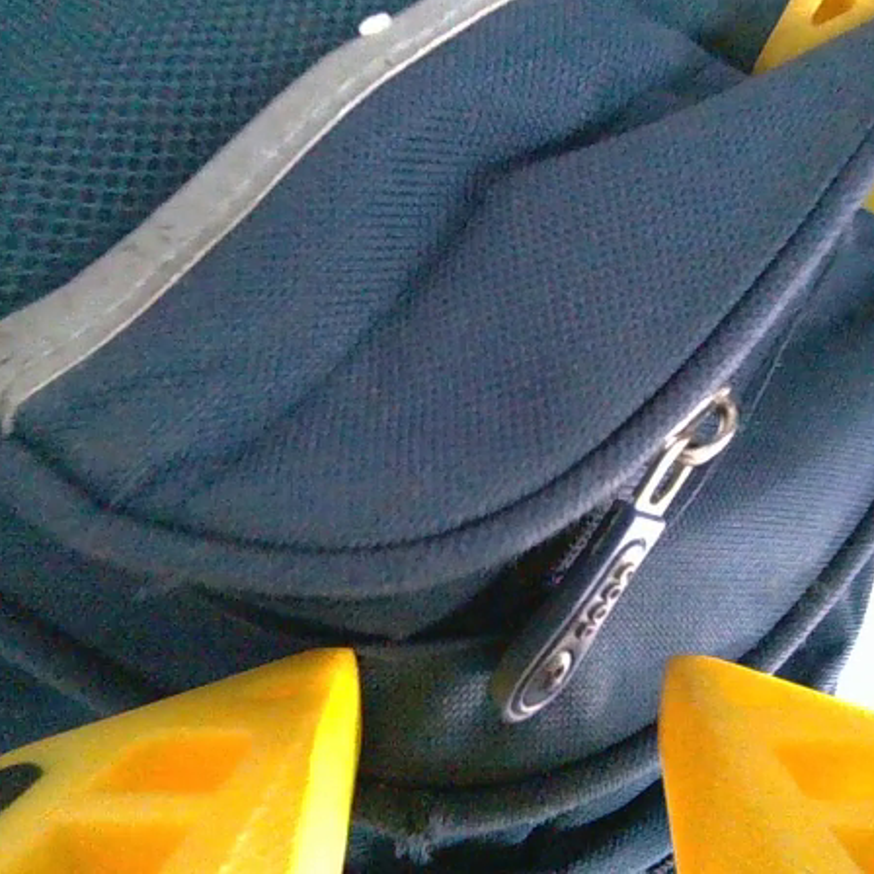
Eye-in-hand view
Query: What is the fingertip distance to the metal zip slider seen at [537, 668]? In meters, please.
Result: 0.005 m
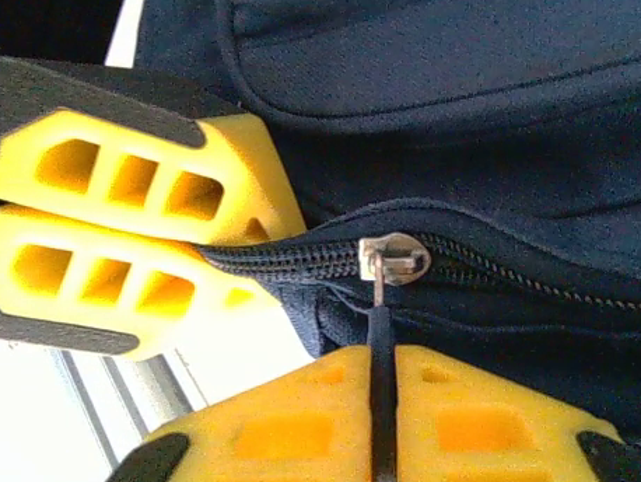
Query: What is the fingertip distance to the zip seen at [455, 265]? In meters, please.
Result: 0.025 m
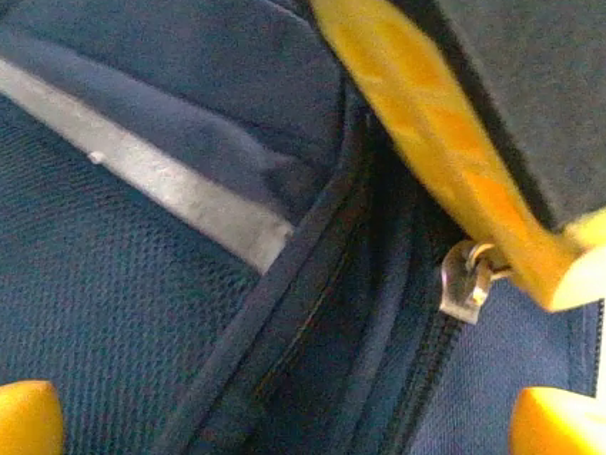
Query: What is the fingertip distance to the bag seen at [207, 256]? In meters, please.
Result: 0.034 m
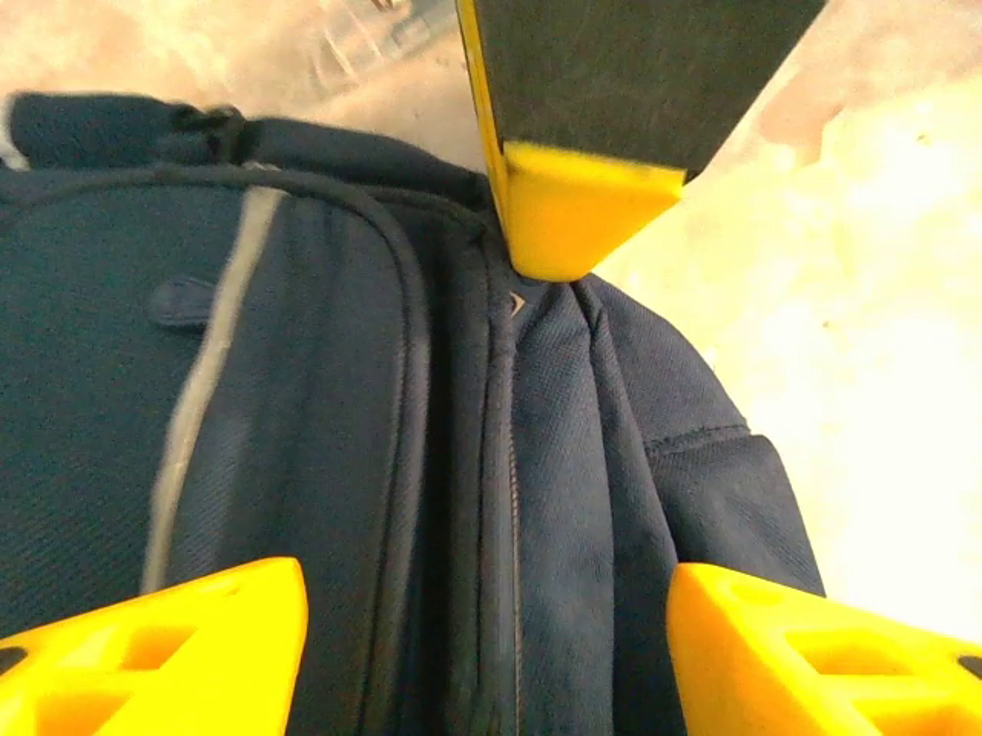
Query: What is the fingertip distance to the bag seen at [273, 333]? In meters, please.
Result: 0.079 m
